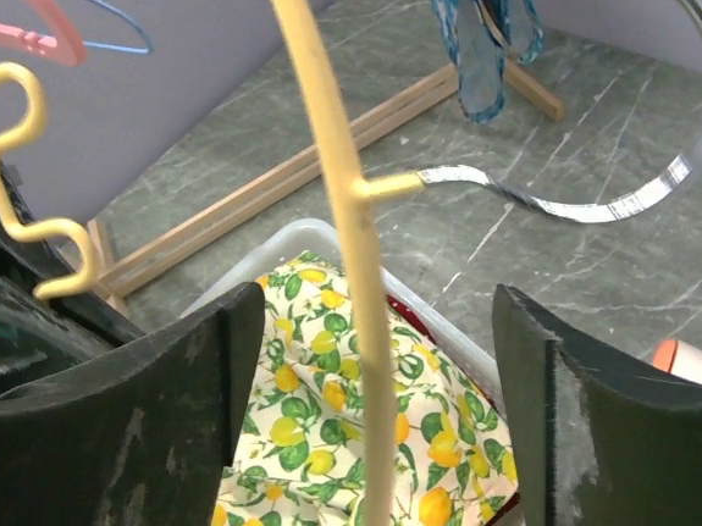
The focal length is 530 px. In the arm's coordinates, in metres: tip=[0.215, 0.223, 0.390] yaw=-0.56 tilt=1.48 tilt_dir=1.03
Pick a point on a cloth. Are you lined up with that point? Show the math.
Cloth: pixel (293, 476)
Where the gripper would land, going straight down: (378, 296)
Offset right in the picture ~ -0.131 m
Offset up in the picture ~ 0.000 m
Picture right, in the arm's axes = (cos(yaw), sin(yaw)) = (cos(-0.56), sin(-0.56)) = (0.847, -0.531)
Picture up, in the arm's axes = (-sin(yaw), cos(yaw)) = (0.531, 0.847)
Move = offset right * picture right + offset up * picture up = -0.131 * (0.847, -0.531) + 0.000 * (0.531, 0.847) = (-0.111, 0.070) m
Target = tip + move = (0.215, 0.223) + (-0.111, 0.070) = (0.104, 0.293) m
Length of the move = sqrt((-0.111)**2 + 0.070**2) = 0.131 m
Lined up (within 0.02 m)? 0.131 >= 0.02, so no
